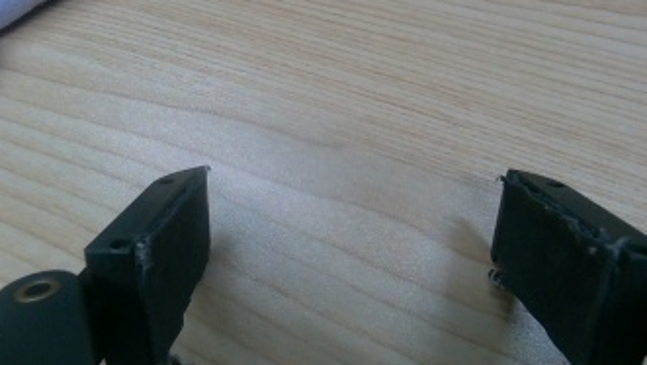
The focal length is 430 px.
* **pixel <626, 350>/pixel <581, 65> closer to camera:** Pixel <626, 350>
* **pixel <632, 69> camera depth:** 0.136 metres
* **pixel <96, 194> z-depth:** 0.110 metres
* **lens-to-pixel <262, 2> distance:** 0.147 metres
